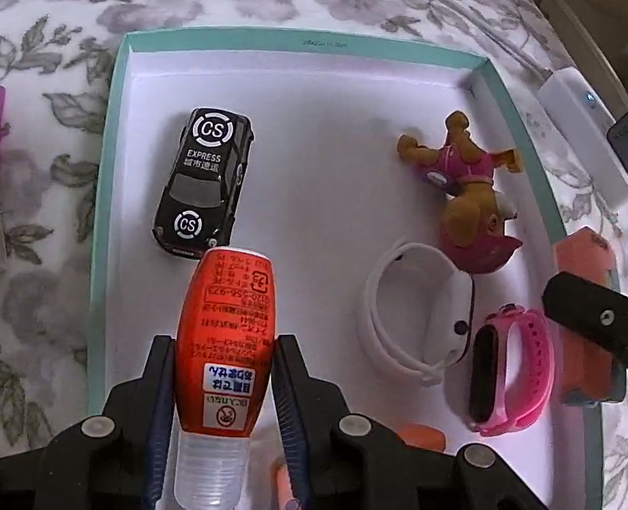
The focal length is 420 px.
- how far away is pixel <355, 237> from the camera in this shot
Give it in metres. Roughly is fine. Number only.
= 0.20
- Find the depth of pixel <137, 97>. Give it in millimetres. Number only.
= 204
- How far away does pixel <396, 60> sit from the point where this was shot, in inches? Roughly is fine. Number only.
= 10
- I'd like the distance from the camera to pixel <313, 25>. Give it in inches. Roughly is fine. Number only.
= 10
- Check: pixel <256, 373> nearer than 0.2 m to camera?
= Yes.
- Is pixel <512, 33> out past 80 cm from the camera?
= No.
